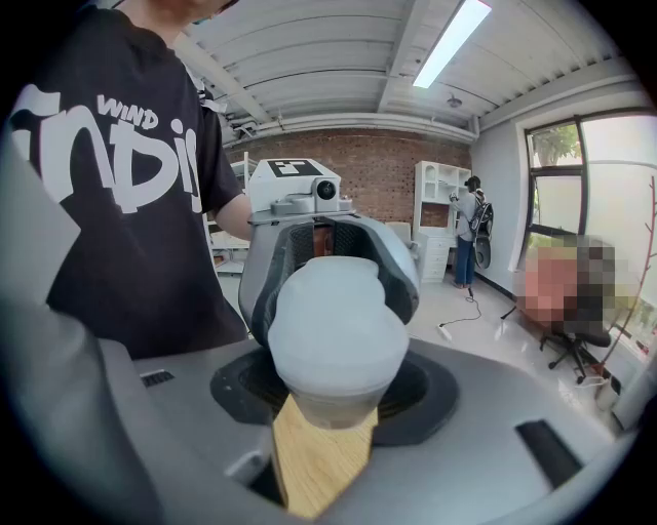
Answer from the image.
how about the spot at x=395, y=123, is it farther than 4 ft from the camera

Yes

how about the spot at x=300, y=150, is it farther than 14 ft from the camera

No

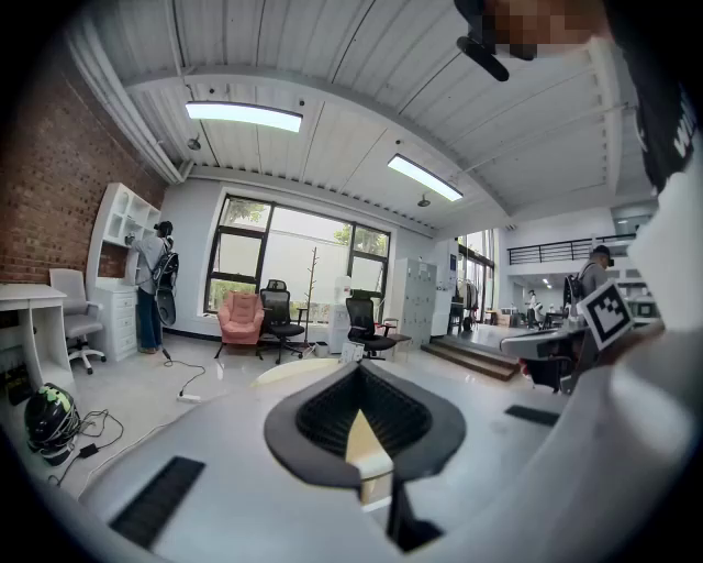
how about the spot at x=493, y=352, is it farther than 20 ft from the camera

No

how about the spot at x=430, y=332, is it farther than 20 ft from the camera

No

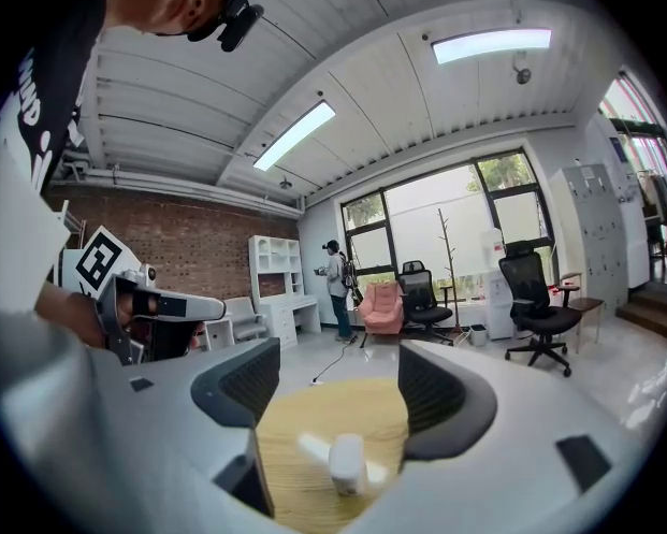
how about the spot at x=388, y=235, is it farther than 14 ft from the camera

No

how about the spot at x=409, y=228, is it farther than 20 ft from the camera

No

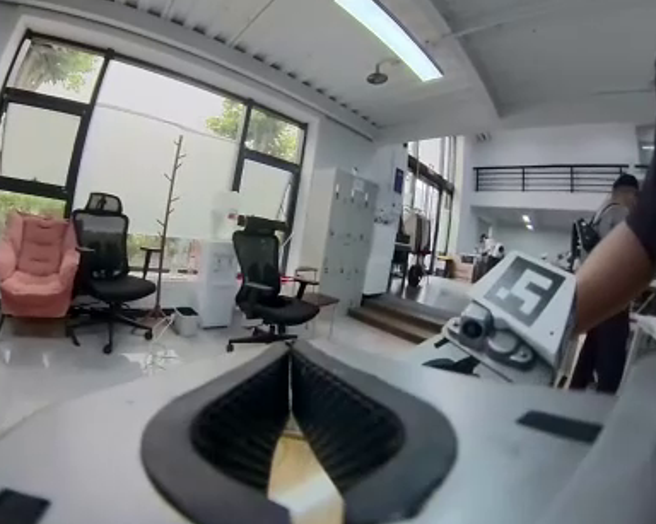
how about the spot at x=76, y=292, is it farther than 3.6 ft from the camera

Yes

how about the spot at x=316, y=127, is it farther than 18 ft from the camera

No

